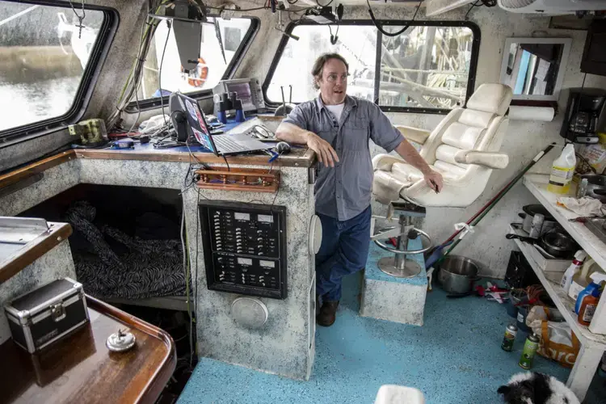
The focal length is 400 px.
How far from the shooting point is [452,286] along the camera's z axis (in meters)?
3.39

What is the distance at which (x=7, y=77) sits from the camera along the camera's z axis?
2.01 metres

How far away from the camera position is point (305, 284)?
215cm

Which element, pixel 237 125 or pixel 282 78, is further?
pixel 282 78

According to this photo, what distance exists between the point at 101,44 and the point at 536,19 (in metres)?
3.22

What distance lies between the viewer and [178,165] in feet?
6.72

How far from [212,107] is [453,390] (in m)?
3.00

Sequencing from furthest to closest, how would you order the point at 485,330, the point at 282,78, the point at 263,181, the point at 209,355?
the point at 282,78
the point at 485,330
the point at 209,355
the point at 263,181

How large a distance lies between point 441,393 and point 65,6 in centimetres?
296

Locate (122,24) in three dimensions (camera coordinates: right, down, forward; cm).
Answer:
(-101, -99, 223)

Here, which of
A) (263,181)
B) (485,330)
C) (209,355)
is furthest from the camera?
(485,330)

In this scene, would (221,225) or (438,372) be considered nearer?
(221,225)

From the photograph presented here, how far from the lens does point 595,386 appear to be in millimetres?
2447

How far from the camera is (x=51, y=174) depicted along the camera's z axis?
2.03 m

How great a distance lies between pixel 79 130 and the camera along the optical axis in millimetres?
2262

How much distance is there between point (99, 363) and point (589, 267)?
2.60 m

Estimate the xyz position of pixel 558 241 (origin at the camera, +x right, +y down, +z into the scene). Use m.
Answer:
(1.82, 0.29, 2.83)

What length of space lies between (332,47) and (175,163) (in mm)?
2447

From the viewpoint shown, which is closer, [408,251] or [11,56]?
[11,56]

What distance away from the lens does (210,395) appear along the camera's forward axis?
2.25 metres

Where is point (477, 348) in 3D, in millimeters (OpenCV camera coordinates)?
(1214, 1018, 2758)

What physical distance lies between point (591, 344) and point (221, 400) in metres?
1.98

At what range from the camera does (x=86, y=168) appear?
2.17m
